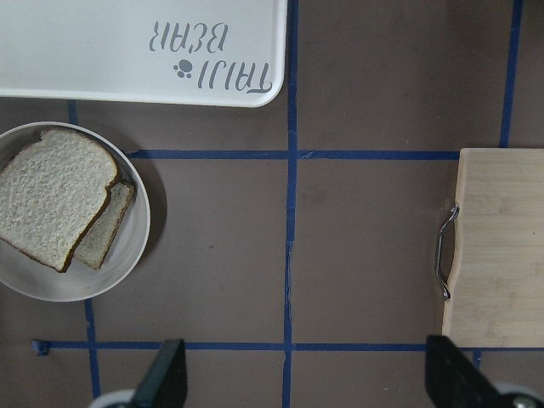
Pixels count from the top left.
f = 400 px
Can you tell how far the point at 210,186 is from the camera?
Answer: 45.2 centimeters
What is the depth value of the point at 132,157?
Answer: 44.7 centimeters
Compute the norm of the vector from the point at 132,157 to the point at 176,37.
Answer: 13.9 centimeters
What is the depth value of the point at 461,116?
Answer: 43.5 centimeters
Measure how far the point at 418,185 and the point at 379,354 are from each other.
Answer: 21.4 centimeters
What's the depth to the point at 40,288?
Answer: 45.5 centimeters
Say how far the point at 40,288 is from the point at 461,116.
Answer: 51.5 centimeters
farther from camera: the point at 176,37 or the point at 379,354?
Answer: the point at 379,354
